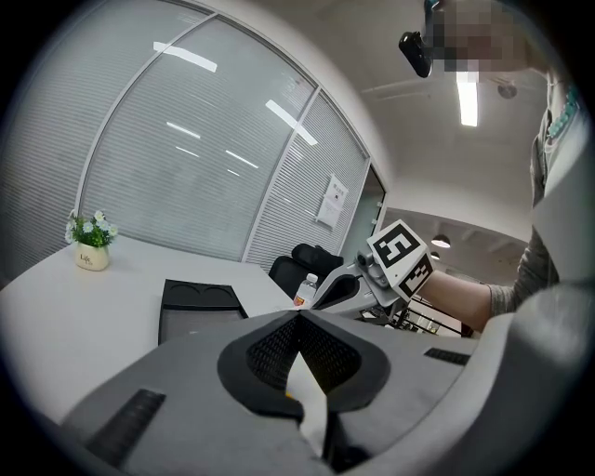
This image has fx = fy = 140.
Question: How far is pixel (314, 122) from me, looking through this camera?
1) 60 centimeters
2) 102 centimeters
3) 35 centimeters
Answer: 2

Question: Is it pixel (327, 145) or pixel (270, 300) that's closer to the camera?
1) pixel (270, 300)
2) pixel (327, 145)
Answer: 1

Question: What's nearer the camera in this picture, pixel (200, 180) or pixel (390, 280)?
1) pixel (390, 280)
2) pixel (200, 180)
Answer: 1

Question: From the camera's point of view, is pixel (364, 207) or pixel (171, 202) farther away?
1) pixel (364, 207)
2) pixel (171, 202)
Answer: 1

